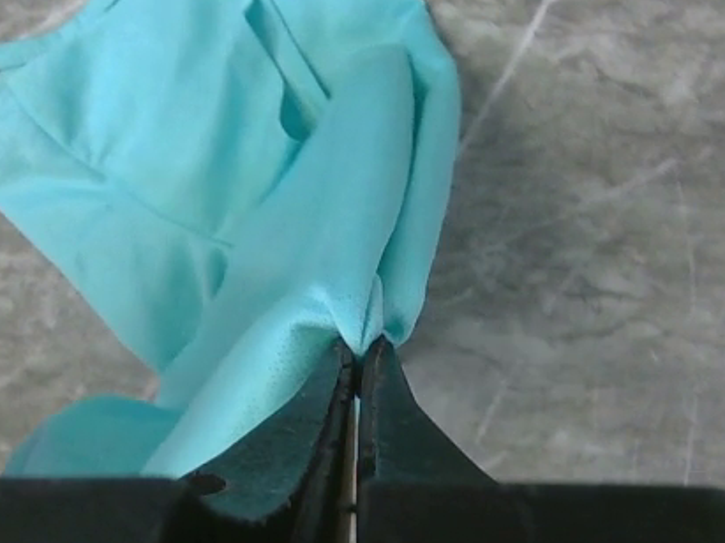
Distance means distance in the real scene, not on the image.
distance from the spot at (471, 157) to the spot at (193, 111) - 13.9 cm
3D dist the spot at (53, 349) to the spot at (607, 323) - 29.7 cm
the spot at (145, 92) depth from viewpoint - 35.1 cm
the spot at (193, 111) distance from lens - 34.4 cm
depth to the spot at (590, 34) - 30.0 cm
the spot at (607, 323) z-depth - 31.1 cm
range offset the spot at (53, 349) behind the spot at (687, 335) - 9.2 cm
